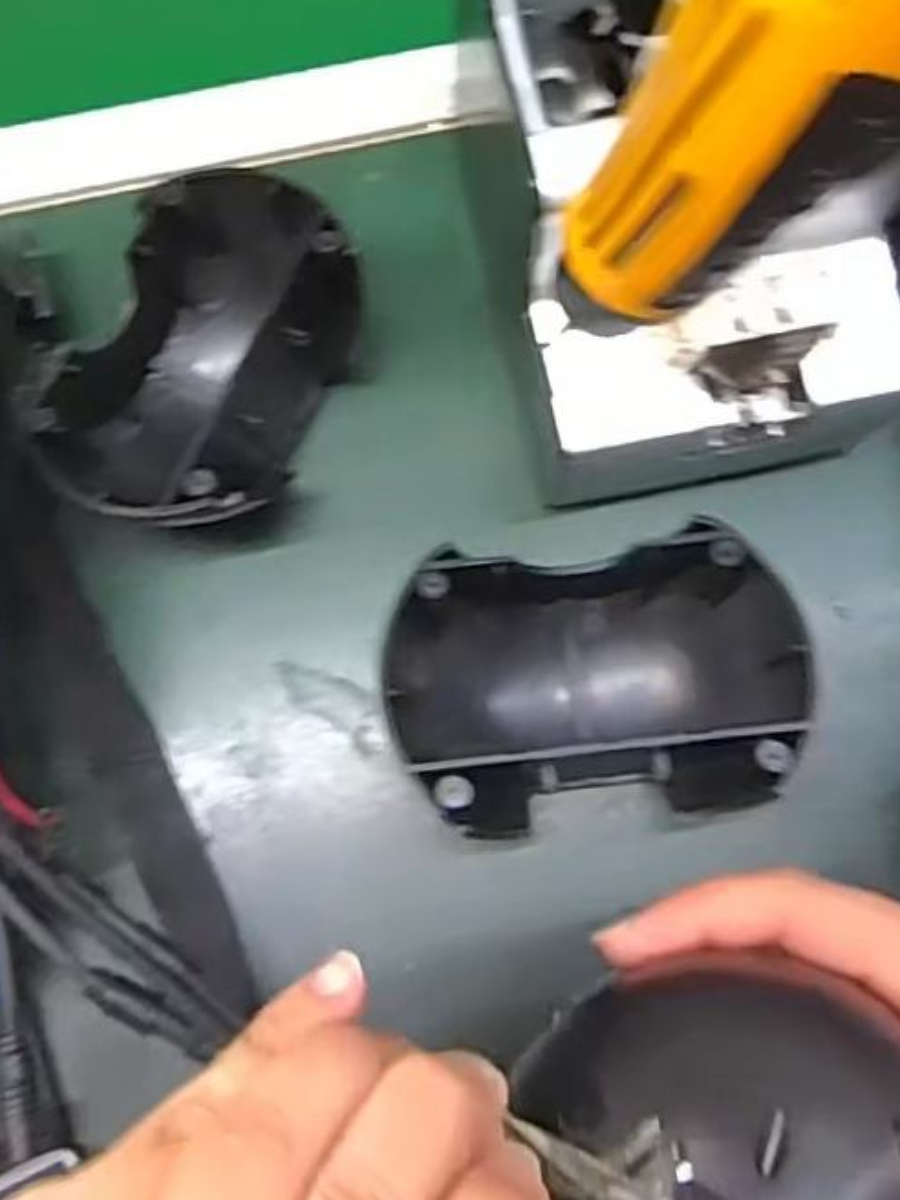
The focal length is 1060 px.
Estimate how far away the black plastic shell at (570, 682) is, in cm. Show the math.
Opposite edges: (379, 682), (815, 682)
True size ≈ 14.9 cm
Size in the image = 815 - 379 = 436 px
Distance = focal length * true size / size in the image = 1060 * 14.9 / 436 = 36.2 cm
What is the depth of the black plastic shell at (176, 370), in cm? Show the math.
Opposite edges: (288, 179), (108, 516)
True size ≈ 14.3 cm
Size in the image = sqrt((288 - 108)^2 + (516 - 179)^2) = 382 px
Distance = focal length * true size / size in the image = 1060 * 14.3 / 382 = 39.7 cm
